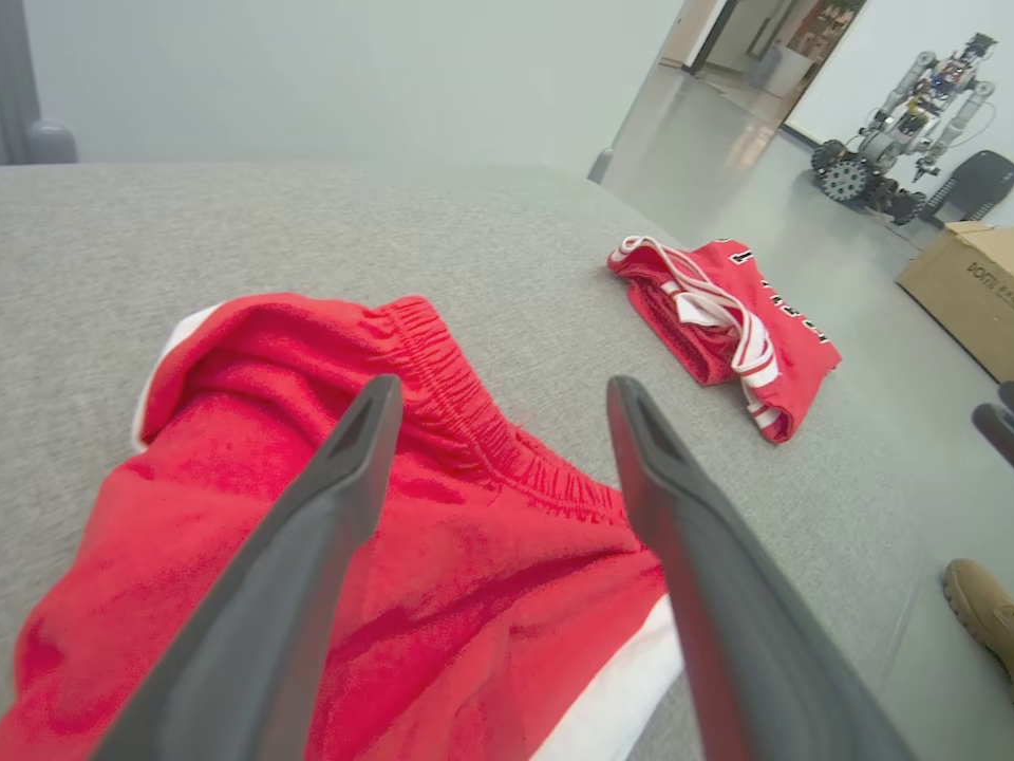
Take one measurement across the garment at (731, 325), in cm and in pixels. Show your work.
Actual span: about 15.4 cm
Edge pixels: (659, 243), (806, 409)
Apparent span = sqrt((806 - 659)^2 + (409 - 243)^2) = 222 px
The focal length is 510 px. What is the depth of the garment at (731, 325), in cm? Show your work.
Depth = focal length * actual span / apparent span = 510 * 15.4 / 222 = 35.4 cm
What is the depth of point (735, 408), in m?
0.34
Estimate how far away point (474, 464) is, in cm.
17.8
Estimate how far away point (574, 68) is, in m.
0.88
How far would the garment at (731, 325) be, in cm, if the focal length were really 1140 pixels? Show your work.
Depth = focal length * actual span / apparent span = 1140 * 15.4 / 222 = 79.1 cm
